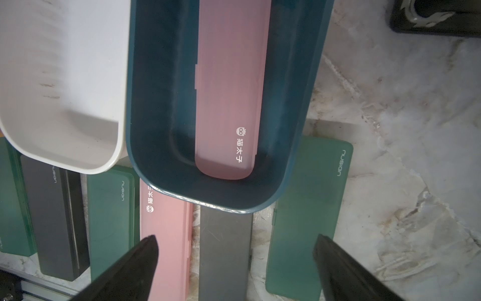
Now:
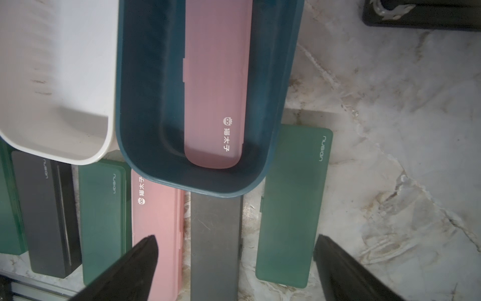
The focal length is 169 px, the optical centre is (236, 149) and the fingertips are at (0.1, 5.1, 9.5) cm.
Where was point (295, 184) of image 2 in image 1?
[310, 198]
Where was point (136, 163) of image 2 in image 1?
[144, 172]
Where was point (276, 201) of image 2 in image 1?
[290, 214]
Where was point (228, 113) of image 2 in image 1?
[241, 122]
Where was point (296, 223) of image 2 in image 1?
[310, 237]
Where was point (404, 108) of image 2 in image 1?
[430, 121]
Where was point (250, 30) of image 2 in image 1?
[268, 35]
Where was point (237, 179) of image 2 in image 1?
[249, 192]
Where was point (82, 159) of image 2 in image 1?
[91, 168]
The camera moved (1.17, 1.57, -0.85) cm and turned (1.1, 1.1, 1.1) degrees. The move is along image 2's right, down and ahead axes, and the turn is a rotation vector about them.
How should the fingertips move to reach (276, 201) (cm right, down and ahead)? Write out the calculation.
Same point in image 1: (290, 214)
Lens distortion: small
Without the rotation = (290, 214) rotated by (-1.1, -1.1, -1.1) degrees = (288, 216)
Parallax in y = 216 - 201 = 15 px
Pixels from centre = 216 - 149 = 67 px
Depth = (focal length * move down - pixels from centre * move ahead) / parallax = (169 * 1.57 - 67 * (-0.85)) / 15 = (265.33 - (-56.95)) / 15 = 322.28 / 15 = 21.5 cm
Right of the camera: about 5.1 cm
Down from the camera: about 6.2 cm
From the fingertips = (right, down, depth) - fingertips = (5.1, 6.2, 21.5) - (0.1, 5.1, 9.5) = (5.0, 1.1, 12.0) cm
Between the fingers? no
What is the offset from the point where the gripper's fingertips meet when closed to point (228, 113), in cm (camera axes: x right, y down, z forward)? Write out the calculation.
Same point in image 1: (241, 122)
Lens distortion: small
Without the rotation = (241, 122) rotated by (-1.1, -1.1, -1.1) degrees = (237, 125)
Parallax in y = 125 - 113 = 12 px
Pixels from centre = 125 - 149 = -24 px
Depth = (focal length * move down - pixels from centre * move ahead) / parallax = (169 * 1.57 - (-24) * (-0.85)) / 12 = (265.33 - 20.4) / 12 = 244.93 / 12 = 20.4 cm
Right of the camera: about -1.0 cm
Down from the camera: about -4.1 cm
From the fingertips = (right, down, depth) - fingertips = (-1.0, -4.1, 20.4) - (0.1, 5.1, 9.5) = (-1.1, -9.2, 10.9) cm
Between the fingers? no
